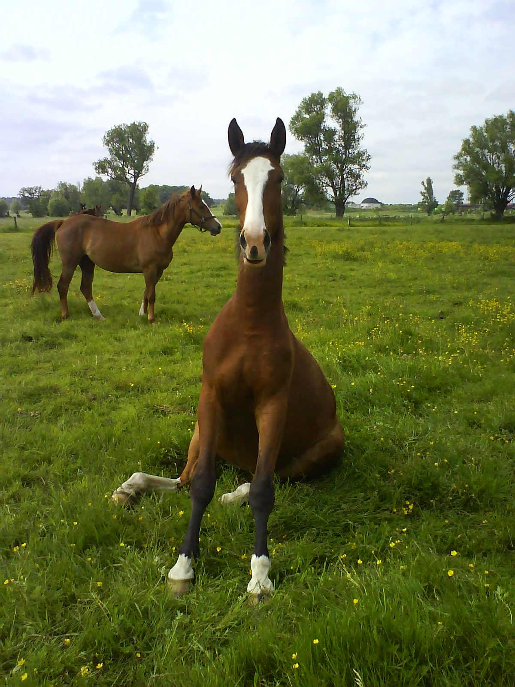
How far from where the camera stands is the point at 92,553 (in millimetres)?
2555

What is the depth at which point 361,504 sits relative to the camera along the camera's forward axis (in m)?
3.14

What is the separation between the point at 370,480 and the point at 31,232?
28955 millimetres

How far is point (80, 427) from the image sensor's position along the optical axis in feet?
14.2

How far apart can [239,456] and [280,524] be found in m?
0.57

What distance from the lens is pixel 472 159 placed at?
48500mm

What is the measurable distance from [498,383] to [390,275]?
8769 millimetres

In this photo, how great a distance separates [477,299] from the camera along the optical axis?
34.6ft

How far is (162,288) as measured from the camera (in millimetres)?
11969

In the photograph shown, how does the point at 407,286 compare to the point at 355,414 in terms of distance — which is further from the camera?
the point at 407,286

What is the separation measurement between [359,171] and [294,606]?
2208 inches

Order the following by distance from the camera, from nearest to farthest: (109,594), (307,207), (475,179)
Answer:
(109,594) → (475,179) → (307,207)

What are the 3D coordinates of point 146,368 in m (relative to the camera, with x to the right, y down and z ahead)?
(-1.48, 0.33, 6.08)

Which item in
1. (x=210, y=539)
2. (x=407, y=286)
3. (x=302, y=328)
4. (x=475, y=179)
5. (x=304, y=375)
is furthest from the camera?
(x=475, y=179)

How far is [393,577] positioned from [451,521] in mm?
921

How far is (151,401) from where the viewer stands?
16.4ft

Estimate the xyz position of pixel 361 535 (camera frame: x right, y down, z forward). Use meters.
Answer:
(0.63, 1.16, 2.76)

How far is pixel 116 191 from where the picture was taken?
61.6 metres

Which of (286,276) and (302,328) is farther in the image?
(286,276)

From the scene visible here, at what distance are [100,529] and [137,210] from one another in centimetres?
6225

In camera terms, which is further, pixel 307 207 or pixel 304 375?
pixel 307 207

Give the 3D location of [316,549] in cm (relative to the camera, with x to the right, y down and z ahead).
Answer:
(34, 119, 265)

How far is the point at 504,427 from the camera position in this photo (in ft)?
14.0
